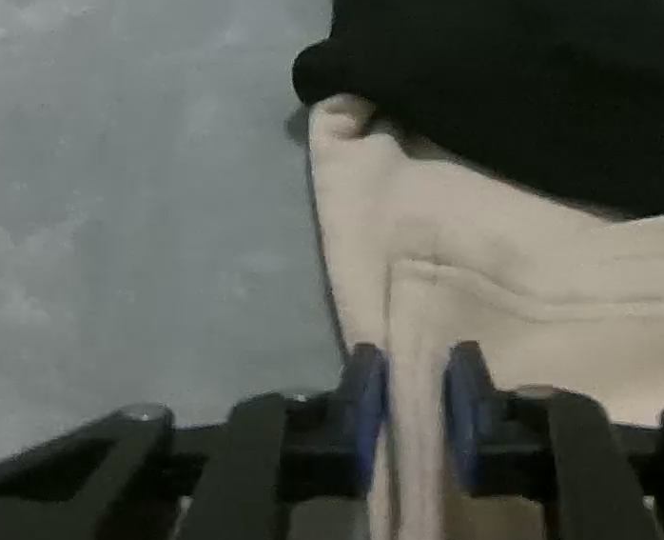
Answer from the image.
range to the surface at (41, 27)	27 cm
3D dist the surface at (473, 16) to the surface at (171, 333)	15 cm
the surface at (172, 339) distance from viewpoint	18 cm
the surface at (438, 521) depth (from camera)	14 cm
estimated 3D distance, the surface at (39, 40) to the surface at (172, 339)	16 cm
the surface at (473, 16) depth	23 cm
